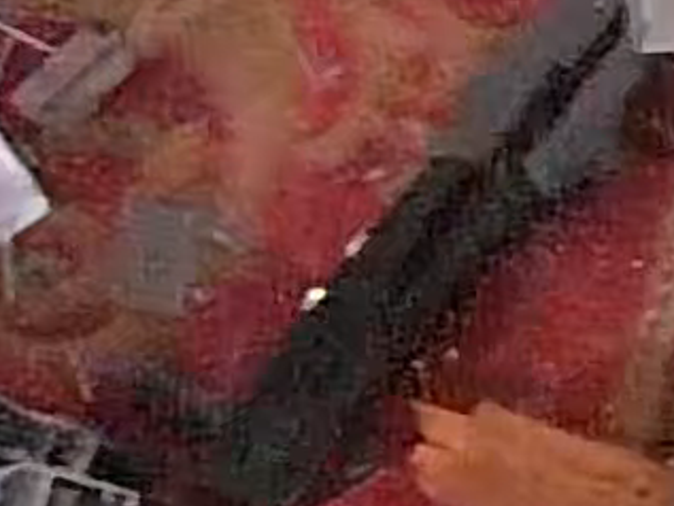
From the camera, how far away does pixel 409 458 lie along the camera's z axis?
0.484 meters

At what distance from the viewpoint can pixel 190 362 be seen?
0.512 metres

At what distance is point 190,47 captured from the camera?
0.559 meters

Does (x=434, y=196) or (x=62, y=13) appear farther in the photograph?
(x=62, y=13)

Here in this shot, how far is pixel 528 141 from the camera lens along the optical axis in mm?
521

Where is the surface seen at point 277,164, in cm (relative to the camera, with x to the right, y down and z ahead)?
(-2.2, -3.3, 54.1)

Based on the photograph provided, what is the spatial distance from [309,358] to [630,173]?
0.140 m

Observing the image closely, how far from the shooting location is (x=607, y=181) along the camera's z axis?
0.520 meters

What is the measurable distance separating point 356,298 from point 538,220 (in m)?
0.075

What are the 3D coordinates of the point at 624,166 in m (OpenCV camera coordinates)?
(0.108, -0.033, 0.522)

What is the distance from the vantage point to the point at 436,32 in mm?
550

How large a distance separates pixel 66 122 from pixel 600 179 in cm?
20.4

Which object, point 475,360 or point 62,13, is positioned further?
point 62,13

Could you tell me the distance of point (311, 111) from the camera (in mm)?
546

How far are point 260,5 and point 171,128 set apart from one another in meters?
0.062

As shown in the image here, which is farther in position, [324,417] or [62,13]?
[62,13]

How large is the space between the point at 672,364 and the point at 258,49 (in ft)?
0.663

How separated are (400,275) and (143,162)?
11.2cm

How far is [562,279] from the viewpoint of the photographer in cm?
50.7

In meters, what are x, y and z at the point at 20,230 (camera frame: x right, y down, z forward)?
(-0.116, -0.008, 0.531)

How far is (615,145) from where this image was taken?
1.718 feet
